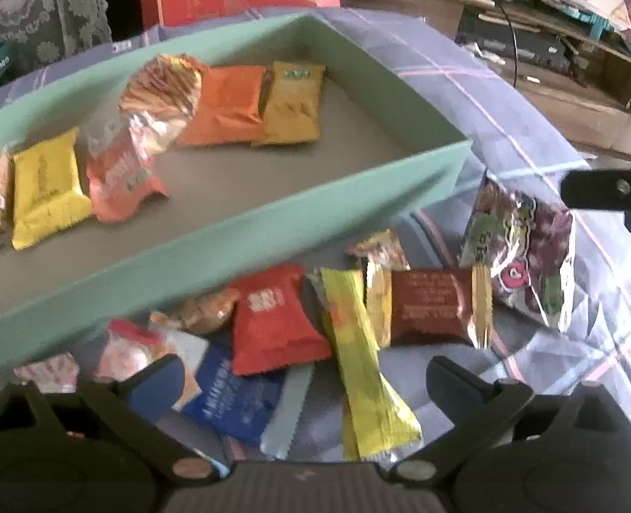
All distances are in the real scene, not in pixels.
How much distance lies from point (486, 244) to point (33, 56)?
1.140 metres

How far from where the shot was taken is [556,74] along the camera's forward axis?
0.840 metres

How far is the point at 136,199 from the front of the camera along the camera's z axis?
0.789ft

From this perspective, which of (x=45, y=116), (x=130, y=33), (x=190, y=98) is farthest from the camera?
(x=130, y=33)

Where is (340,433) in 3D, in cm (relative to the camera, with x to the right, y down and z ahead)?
(1.3, 9.1, 18.1)

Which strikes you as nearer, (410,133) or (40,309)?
(40,309)

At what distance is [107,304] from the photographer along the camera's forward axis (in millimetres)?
180

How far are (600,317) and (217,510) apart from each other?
0.954 feet

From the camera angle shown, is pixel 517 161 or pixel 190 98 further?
pixel 517 161

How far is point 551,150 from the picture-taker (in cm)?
34.2

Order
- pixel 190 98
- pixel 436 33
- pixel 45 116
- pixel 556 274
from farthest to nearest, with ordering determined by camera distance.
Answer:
pixel 436 33
pixel 45 116
pixel 190 98
pixel 556 274

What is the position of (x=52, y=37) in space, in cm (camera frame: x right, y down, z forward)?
(-67.2, -57.5, 68.5)

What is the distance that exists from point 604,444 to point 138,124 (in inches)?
12.03

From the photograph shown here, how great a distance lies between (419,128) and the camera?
27.1 cm

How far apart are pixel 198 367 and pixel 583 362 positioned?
0.244 m

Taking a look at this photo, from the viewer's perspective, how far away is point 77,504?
0.137 ft

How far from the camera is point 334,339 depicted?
0.610ft

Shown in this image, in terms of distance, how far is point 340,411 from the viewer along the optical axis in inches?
7.38

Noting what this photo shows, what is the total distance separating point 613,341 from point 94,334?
355 mm

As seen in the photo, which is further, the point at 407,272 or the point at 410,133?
the point at 410,133

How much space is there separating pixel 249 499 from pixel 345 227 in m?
0.199

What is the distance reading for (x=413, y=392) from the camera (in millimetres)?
195

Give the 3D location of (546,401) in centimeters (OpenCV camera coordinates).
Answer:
(5.8, 3.6, 7.8)
